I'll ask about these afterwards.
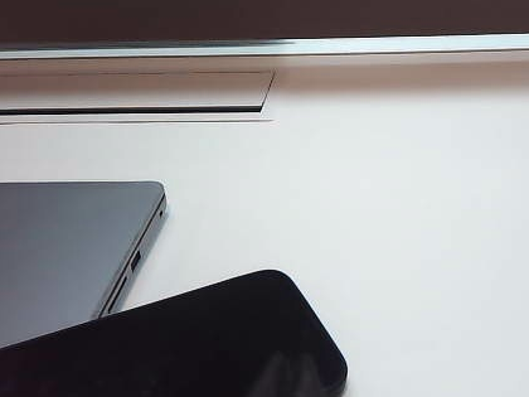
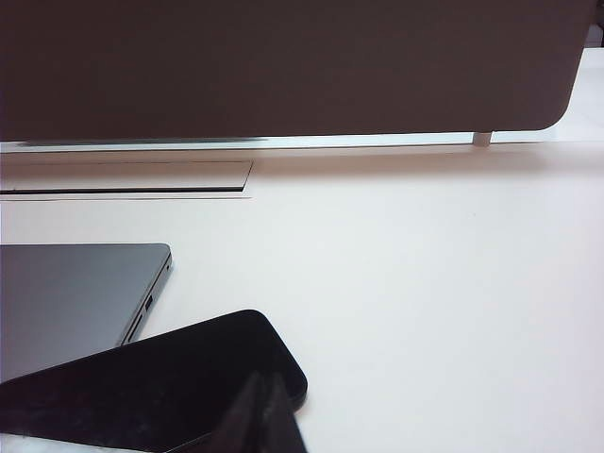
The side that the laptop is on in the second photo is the left.
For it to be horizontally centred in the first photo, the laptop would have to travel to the right.
